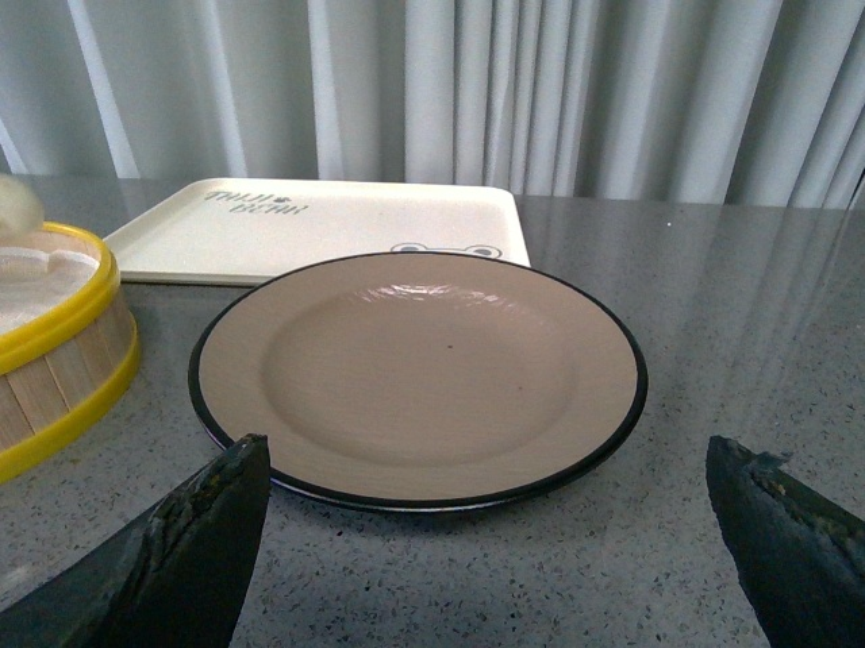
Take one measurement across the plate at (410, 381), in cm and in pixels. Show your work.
True span ≈ 20.6 cm
Edges: (189, 382), (646, 382)
Span in pixels = 646 − 189 = 457 px
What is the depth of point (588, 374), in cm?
26.7
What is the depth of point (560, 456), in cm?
21.0
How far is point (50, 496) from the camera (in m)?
0.244
